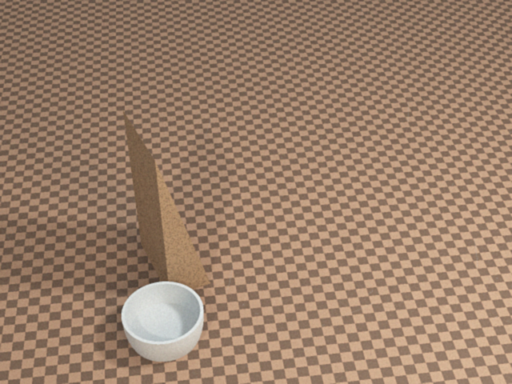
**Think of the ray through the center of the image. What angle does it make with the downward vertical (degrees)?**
49

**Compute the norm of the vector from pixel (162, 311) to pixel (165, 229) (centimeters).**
9

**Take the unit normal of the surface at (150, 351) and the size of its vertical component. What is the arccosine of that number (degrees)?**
84

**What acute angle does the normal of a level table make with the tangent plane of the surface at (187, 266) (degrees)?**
0

